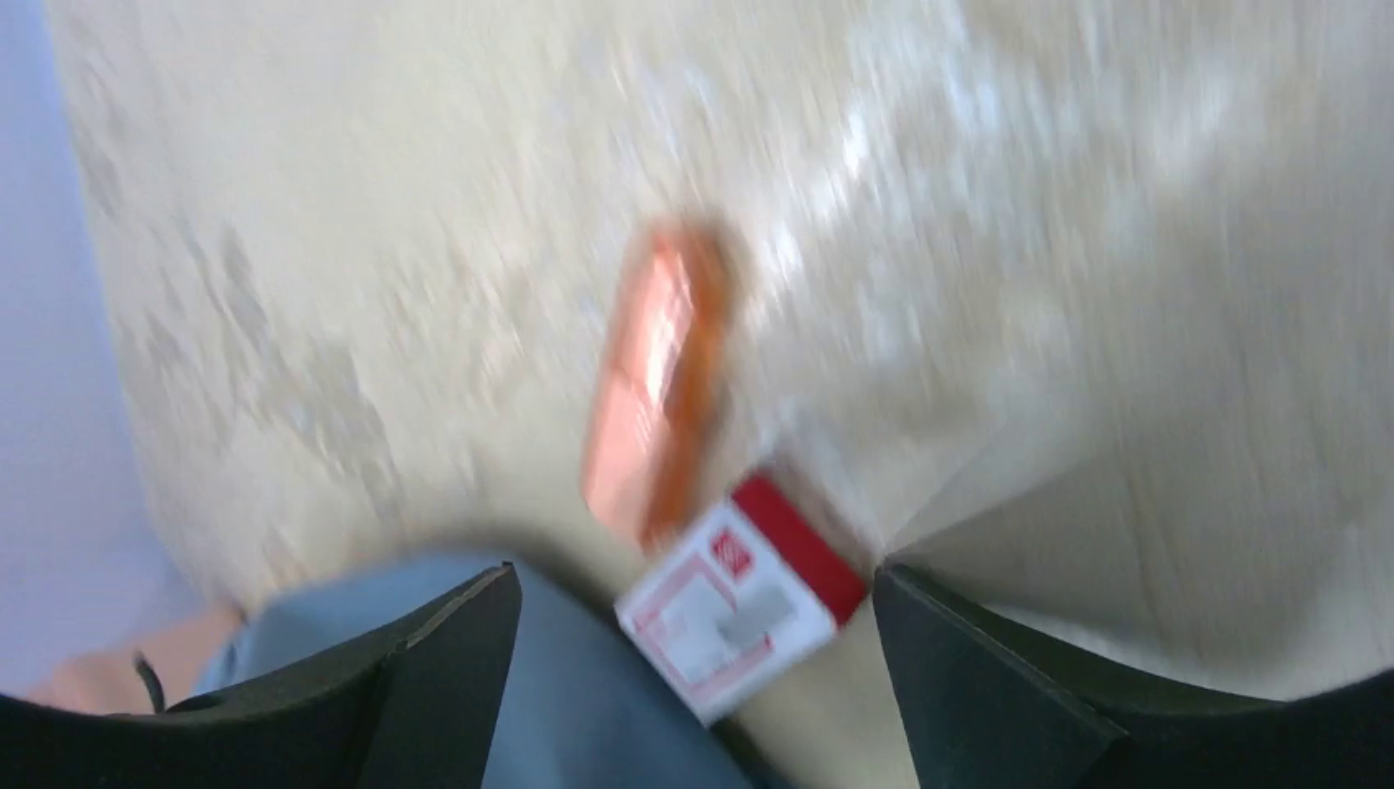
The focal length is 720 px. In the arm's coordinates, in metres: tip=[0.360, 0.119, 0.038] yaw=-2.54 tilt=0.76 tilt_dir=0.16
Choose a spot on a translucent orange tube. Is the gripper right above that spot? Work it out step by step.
Translucent orange tube: at (660, 370)
Where the gripper would land: (739, 548)
Gap right in the image ≈ -0.024 m
Gap up in the image ≈ 0.036 m
Image right, in the arm's axes = (cos(yaw), sin(yaw)) = (cos(-2.54), sin(-2.54)) = (-0.824, -0.566)
Image up, in the arm's axes = (-sin(yaw), cos(yaw)) = (0.566, -0.824)
Move = gap right · image right + gap up · image up = -0.024 · (-0.824, -0.566) + 0.036 · (0.566, -0.824) = (0.040, -0.016) m
Goal = tip + move = (0.360, 0.119) + (0.040, -0.016) = (0.400, 0.103) m
Distance to move = √(0.040² + (-0.016)²) = 0.043 m
Lined up (within 0.02 m)? 0.043 ≥ 0.02, so no
